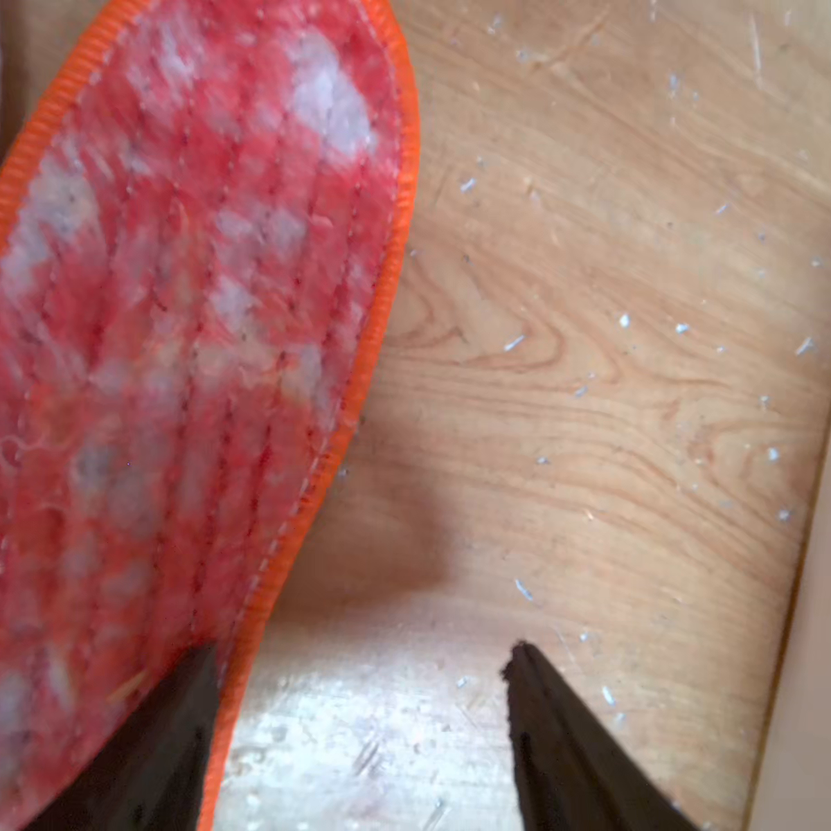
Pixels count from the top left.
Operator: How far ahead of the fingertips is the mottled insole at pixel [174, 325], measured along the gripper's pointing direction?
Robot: 2.6 cm
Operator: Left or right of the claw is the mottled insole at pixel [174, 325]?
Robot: Left
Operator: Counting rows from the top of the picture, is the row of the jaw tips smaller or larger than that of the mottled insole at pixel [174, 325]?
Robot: Larger
